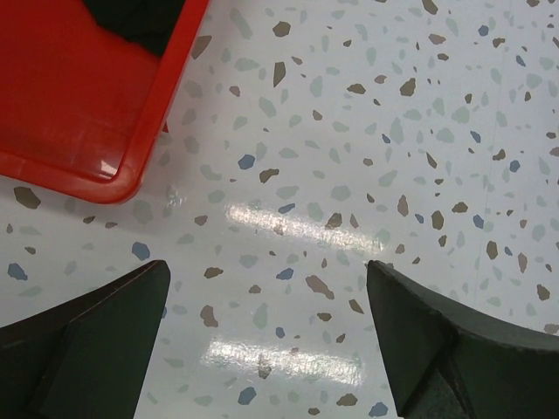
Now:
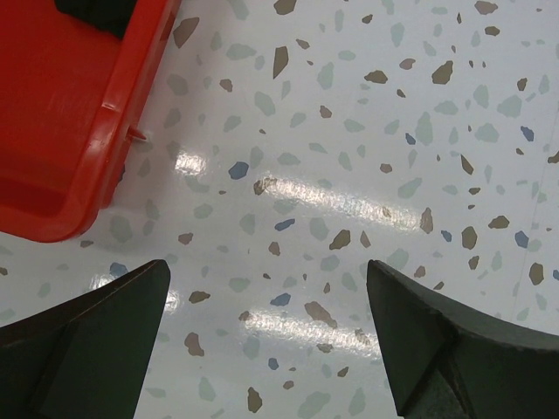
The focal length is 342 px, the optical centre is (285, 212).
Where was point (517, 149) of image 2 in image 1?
[469, 149]
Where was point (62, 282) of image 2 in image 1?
[87, 260]
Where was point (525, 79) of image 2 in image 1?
[470, 95]
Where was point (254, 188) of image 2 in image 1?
[260, 177]
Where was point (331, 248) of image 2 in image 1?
[326, 228]
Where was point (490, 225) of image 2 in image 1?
[453, 210]
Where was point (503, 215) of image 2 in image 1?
[462, 201]
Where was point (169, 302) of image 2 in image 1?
[186, 277]
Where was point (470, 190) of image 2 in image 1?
[435, 181]
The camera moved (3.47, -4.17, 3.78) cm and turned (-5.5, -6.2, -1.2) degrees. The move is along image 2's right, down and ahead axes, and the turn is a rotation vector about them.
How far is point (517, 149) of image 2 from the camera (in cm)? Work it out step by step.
In image 1: (469, 149)
Lens distortion: small
Without the rotation = (469, 149) rotated by (5.5, 6.2, 1.2) degrees = (527, 113)
Parallax in y = 113 - 149 = -36 px
Pixels from centre = 113 - 212 = -99 px
Depth = (focal length * move down - pixels from centre * move ahead) / parallax = (342 * (-4.17) - (-99) * 3.78) / (-36) = (-1426.14 - (-374.22)) / (-36) = -1051.92 / (-36) = 29.2 cm
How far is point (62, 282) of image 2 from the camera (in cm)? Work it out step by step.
In image 1: (87, 260)
Lens distortion: small
Without the rotation = (87, 260) rotated by (5.5, 6.2, 1.2) degrees = (134, 222)
Parallax in x = 134 - 62 = 72 px
Pixels from centre = 134 - 285 = -151 px
Depth = (focal length * move right - pixels from centre * move ahead) / parallax = (342 * 3.47 - (-151) * 3.78) / 72 = (1186.74 - (-570.78)) / 72 = 1757.52 / 72 = 24.4 cm
